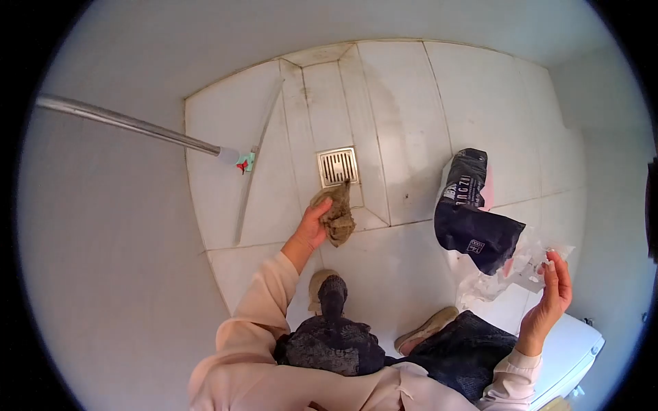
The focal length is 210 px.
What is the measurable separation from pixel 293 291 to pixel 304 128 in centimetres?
38.8

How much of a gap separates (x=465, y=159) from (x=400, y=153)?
166 mm

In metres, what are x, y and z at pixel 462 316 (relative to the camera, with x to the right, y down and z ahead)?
(0.345, 0.298, 0.470)

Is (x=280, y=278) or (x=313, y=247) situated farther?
(x=313, y=247)

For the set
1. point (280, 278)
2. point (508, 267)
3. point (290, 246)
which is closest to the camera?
point (508, 267)

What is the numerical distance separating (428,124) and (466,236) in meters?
0.359

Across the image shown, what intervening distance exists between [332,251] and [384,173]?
0.242 metres

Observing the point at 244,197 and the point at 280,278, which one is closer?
the point at 280,278

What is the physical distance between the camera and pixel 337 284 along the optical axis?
0.391 meters

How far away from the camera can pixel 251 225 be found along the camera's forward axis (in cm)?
55.1

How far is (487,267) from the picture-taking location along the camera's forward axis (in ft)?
0.725

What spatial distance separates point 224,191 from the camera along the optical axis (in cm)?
52.9

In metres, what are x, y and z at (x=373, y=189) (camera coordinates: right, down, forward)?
(0.082, -0.054, 0.525)

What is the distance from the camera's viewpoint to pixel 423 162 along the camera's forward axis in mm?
503

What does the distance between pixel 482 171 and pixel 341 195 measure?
305 millimetres

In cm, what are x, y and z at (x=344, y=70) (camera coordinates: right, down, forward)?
(0.9, -37.5, 47.3)

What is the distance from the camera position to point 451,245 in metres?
0.269

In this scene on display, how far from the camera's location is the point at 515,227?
0.199 meters

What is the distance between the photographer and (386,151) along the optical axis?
1.654 ft

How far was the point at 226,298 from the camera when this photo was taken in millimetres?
600

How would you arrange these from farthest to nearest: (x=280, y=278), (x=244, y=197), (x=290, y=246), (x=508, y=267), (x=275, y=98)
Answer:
(x=244, y=197) > (x=275, y=98) > (x=290, y=246) > (x=280, y=278) > (x=508, y=267)

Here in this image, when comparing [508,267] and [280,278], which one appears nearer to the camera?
[508,267]

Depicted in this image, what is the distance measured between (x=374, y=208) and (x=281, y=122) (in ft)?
1.078
